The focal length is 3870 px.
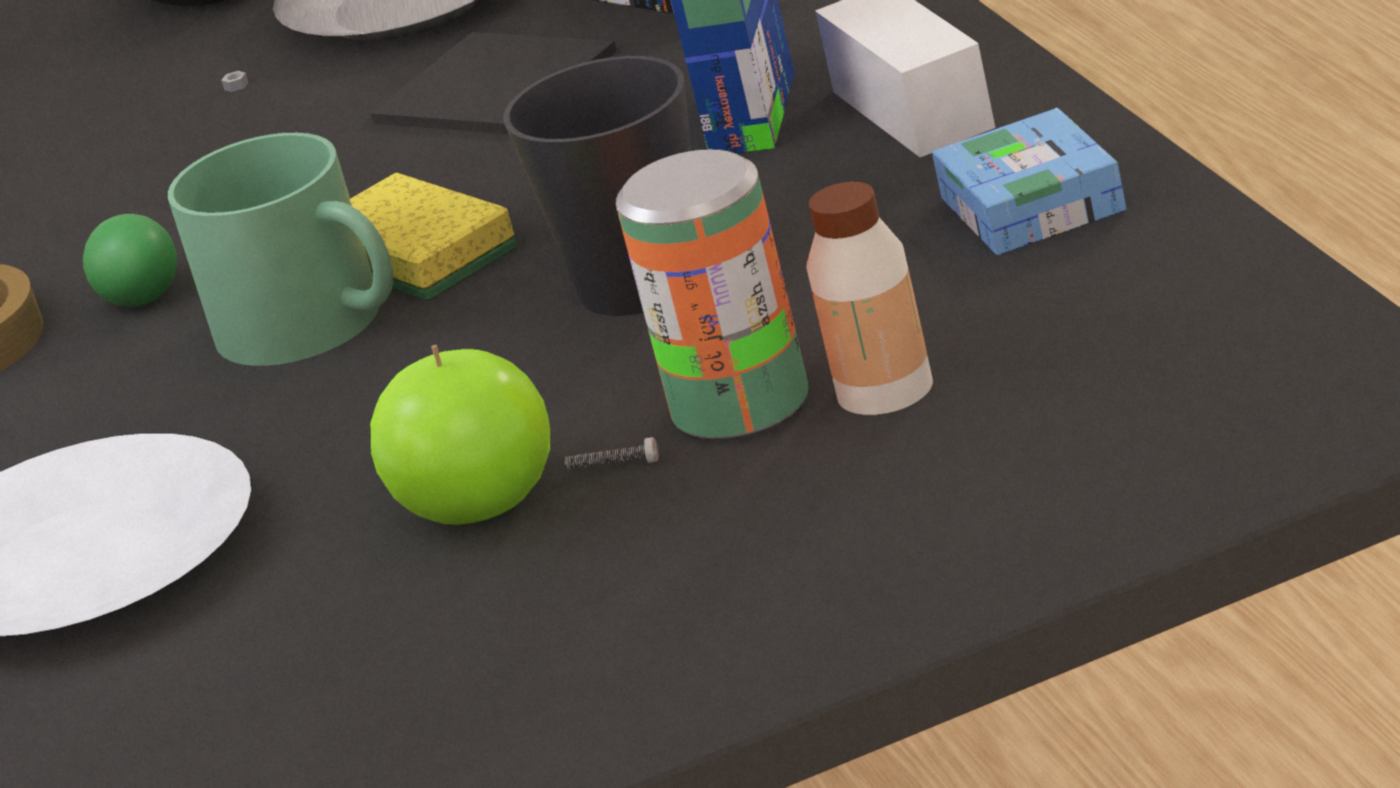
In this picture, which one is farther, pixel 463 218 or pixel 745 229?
pixel 463 218

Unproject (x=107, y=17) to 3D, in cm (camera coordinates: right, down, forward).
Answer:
(-37.3, -23.7, 243.4)

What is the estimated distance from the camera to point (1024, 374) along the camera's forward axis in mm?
1787

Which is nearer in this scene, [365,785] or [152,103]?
[365,785]

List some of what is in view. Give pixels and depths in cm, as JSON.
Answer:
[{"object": "nut", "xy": [235, 81], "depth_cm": 228.2}, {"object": "sponge", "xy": [434, 233], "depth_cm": 199.9}]

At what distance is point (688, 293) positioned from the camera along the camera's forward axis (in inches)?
68.98

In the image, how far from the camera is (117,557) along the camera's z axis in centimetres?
181.8

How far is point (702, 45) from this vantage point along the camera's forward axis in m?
2.029

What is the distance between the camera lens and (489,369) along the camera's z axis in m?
1.753

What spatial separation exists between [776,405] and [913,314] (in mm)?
76

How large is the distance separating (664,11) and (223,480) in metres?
0.526

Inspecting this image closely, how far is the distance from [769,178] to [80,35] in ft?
1.930

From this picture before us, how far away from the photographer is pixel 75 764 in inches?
65.94

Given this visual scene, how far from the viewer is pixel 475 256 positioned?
78.79 inches

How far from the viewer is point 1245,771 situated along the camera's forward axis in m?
2.672

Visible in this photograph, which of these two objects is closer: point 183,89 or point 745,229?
point 745,229

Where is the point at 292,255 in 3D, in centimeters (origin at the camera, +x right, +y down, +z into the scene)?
(-20.4, -6.9, 193.7)

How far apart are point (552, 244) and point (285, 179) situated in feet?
0.467
